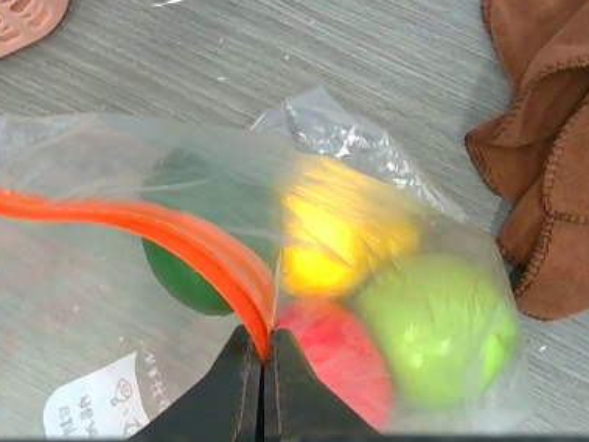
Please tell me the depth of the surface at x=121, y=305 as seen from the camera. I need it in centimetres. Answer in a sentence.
The z-distance from the camera to the surface at x=121, y=305 is 36.9 centimeters.
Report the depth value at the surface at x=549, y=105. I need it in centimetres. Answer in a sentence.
The distance between the lens and the surface at x=549, y=105 is 32.8 centimeters.
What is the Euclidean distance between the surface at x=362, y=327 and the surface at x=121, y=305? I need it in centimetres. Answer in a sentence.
The distance of the surface at x=362, y=327 from the surface at x=121, y=305 is about 16.0 centimeters.
